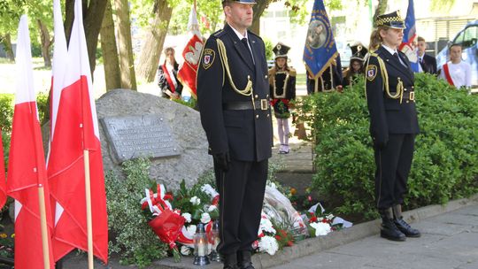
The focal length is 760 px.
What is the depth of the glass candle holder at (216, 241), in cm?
612.5
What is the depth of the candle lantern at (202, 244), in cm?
600.8
